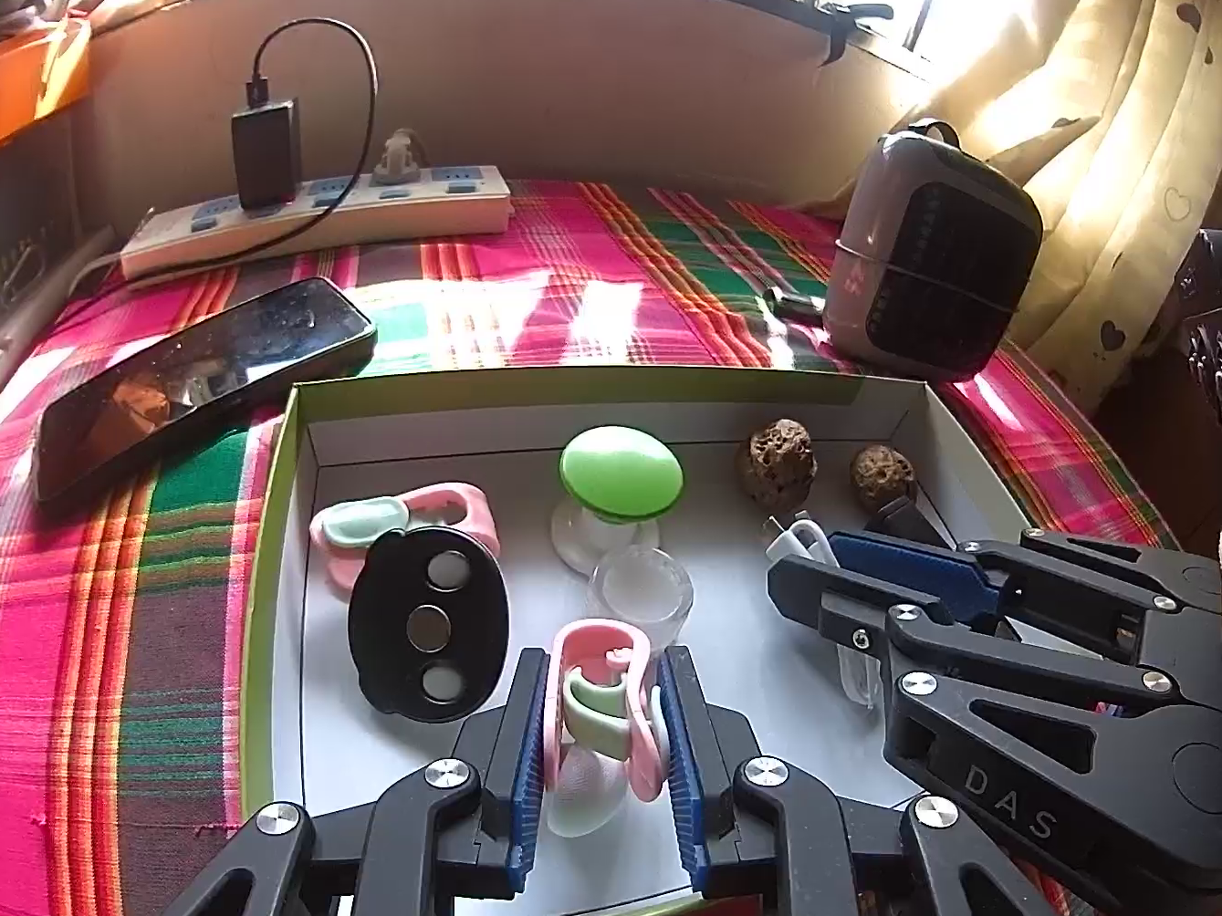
Trimming the image from the top edge downward, which of the white power strip or the pink clip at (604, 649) stays visible longer?
the pink clip

Placing a thin print of this photo face down on a lightbox and looking down through the paper, which side would the dark phone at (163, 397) appear on: left or right?
right

If the camera were level and pointing due north, would the dark phone be toward the east or west?
west

Which has less clearance from the photo's bottom edge, the dark phone or the pink clip?
the pink clip

By the rule that equal-sized things look smaller with distance, which of two equal-sized objects at these positions would seem largest, the pink clip or the white power strip?
the pink clip

